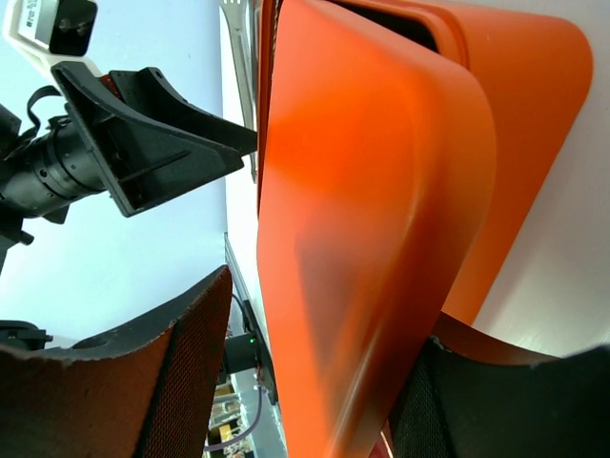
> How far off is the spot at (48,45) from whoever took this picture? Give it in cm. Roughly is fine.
25 cm.
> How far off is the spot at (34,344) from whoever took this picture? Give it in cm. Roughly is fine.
48 cm.
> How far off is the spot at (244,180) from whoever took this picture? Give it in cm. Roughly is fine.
61 cm.
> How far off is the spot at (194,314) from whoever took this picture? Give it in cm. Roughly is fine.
9 cm.
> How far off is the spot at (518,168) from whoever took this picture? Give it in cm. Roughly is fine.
13 cm.
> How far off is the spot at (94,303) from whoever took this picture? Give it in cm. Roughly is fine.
87 cm.
